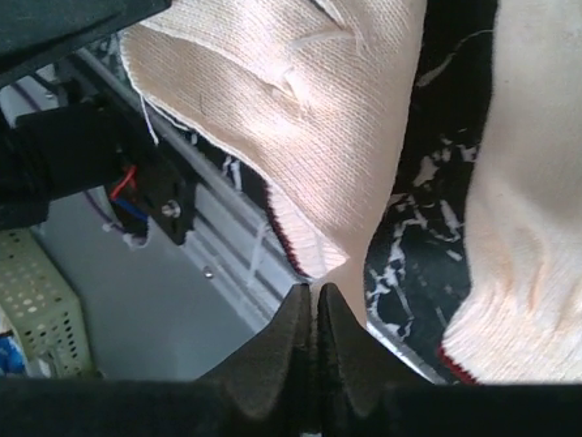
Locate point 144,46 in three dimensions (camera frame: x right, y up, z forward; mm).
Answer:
(-45, 53, 161)

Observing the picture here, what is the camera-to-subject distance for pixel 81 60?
42.0cm

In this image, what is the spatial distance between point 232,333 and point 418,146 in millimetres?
235

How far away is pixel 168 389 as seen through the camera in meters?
0.033

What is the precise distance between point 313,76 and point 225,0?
3.2 centimetres

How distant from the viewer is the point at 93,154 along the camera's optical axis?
0.375m

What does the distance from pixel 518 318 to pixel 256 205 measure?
16.7 cm

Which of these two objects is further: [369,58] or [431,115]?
[431,115]

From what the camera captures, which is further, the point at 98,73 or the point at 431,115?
the point at 98,73

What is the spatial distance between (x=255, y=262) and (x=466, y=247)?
167 millimetres

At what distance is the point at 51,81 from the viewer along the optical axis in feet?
1.507

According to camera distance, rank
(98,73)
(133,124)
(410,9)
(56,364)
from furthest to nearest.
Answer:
(56,364) > (98,73) > (133,124) > (410,9)

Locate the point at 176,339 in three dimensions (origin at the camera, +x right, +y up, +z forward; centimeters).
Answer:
(-10.5, -11.2, 47.8)

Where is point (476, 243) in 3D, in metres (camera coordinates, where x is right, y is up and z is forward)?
(0.067, -0.009, 0.180)

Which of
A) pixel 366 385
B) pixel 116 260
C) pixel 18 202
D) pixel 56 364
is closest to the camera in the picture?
pixel 366 385

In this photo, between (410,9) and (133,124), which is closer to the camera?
(410,9)

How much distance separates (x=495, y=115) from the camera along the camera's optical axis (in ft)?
0.547

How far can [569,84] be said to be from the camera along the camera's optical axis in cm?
14.3

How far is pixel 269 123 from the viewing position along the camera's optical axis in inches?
6.37

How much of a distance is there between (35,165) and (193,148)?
0.109 m

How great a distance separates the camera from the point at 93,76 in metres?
0.406

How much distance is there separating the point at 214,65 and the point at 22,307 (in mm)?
612

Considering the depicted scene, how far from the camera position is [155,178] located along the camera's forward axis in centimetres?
37.0
